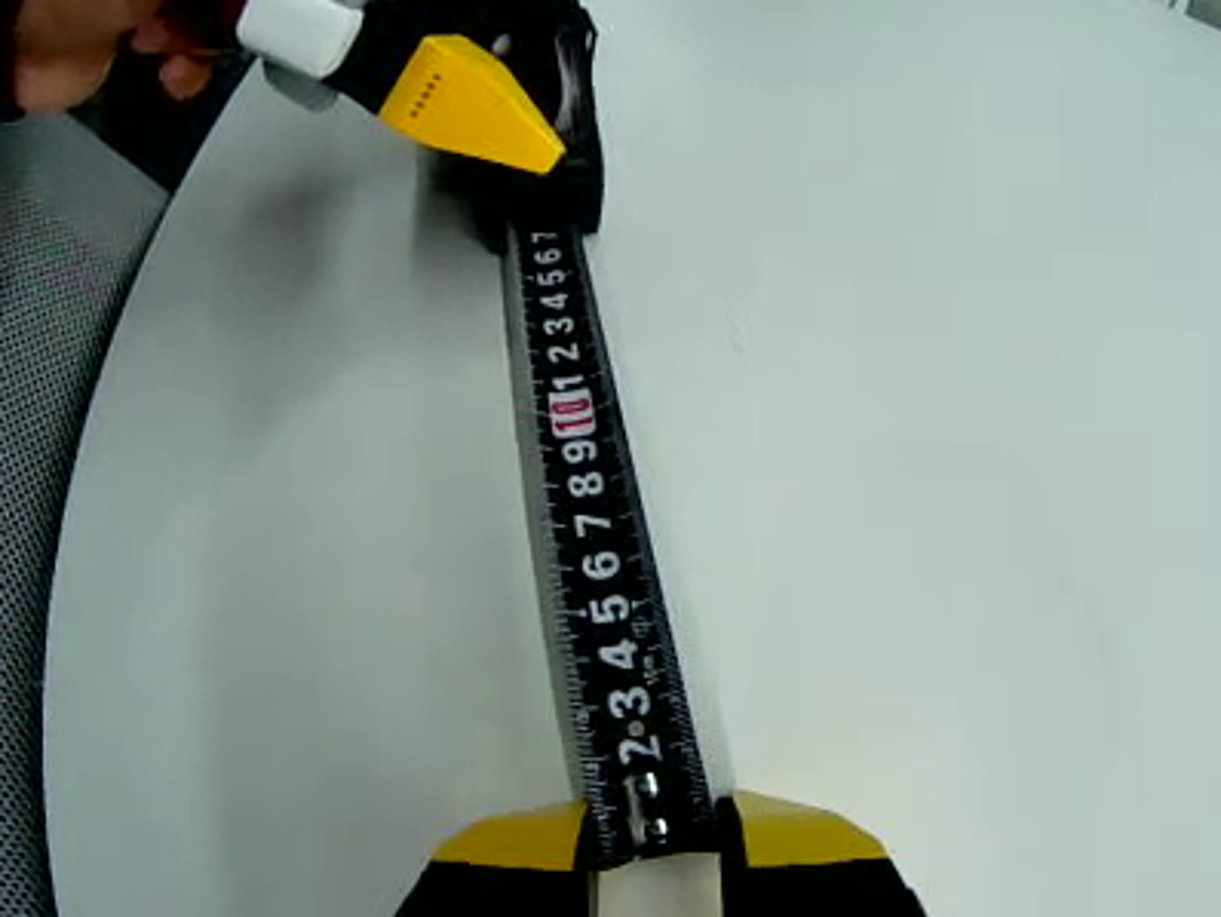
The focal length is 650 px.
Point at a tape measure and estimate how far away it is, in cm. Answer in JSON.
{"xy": [621, 685], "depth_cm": 12.5}
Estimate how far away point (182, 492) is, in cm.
16.9
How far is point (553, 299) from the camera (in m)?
0.175
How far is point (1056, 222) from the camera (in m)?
0.206
